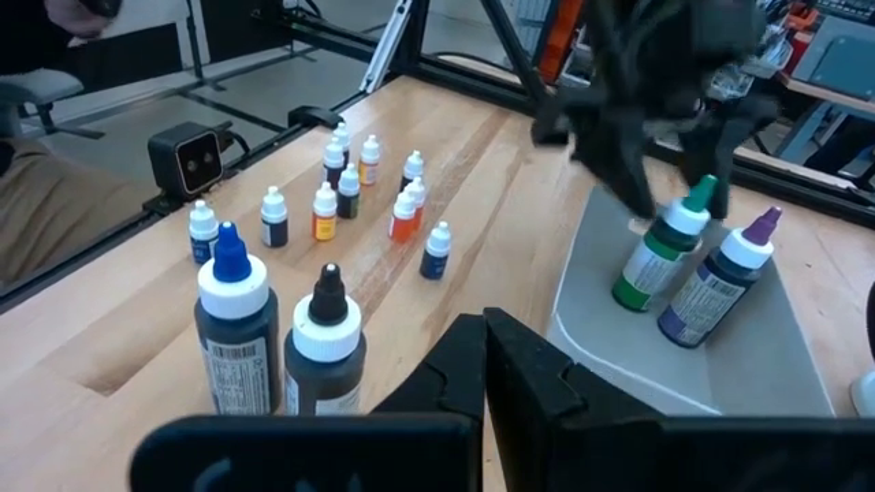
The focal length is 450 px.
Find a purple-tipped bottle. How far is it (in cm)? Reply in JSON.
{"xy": [717, 286], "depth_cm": 30.3}
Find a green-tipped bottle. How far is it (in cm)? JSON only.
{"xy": [659, 250], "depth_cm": 32.3}
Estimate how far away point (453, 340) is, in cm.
8.5
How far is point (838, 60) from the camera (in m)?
1.725
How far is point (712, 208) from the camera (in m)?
0.311
